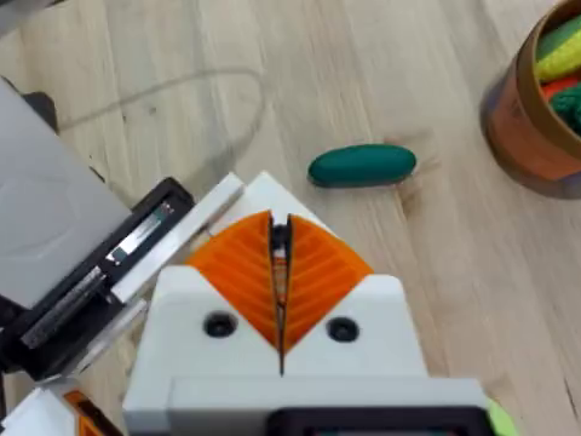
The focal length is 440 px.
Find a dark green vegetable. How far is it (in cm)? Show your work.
Location: (370, 164)
Edges: (308, 169), (416, 162)
Apparent size = √((416 - 308)² + (169 - 162)²) = 108 px
Actual size ≈ 9.2 cm
Distance = focal length · actual size / apparent size = 440 · 9.2 / 108 = 37.5 cm
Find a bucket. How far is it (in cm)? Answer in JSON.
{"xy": [542, 153], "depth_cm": 34.4}
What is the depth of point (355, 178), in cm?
38.0
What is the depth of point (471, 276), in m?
0.384
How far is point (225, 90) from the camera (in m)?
0.419
